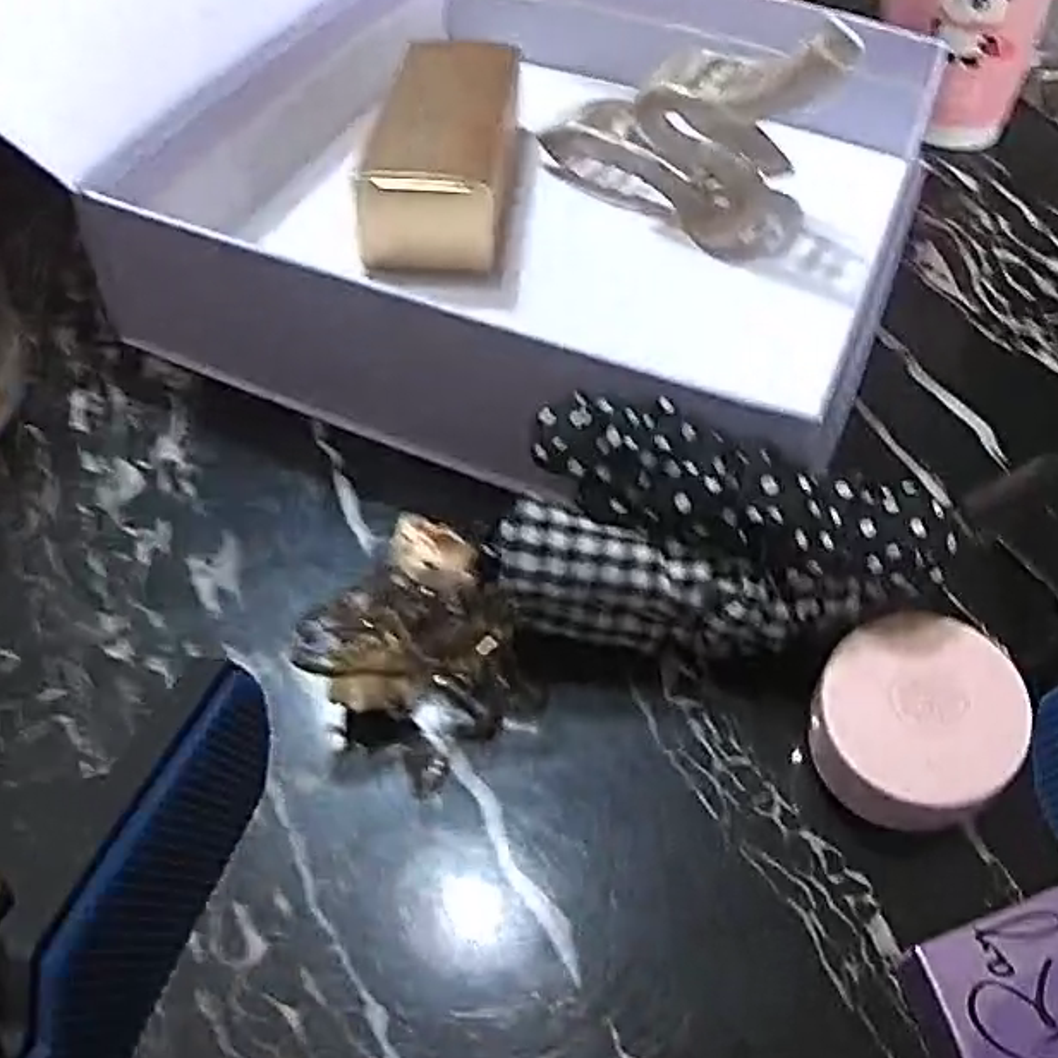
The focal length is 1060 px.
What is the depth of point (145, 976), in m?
0.075
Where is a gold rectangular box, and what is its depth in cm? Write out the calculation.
Pixel: (440, 152)
Opposite edges: (361, 153), (517, 160)
Apparent size = √((517 - 361)² + (160 - 153)²) = 156 px
Physical size ≈ 5.0 cm
Distance = focal length × physical size / apparent size = 1060 × 5.0 / 156 = 34.0 cm
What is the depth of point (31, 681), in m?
0.228
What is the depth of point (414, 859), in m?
0.210
